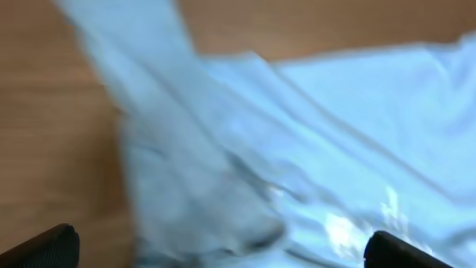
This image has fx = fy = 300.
| the shirt at column 204, row 180 fingertip range | 14.1cm |
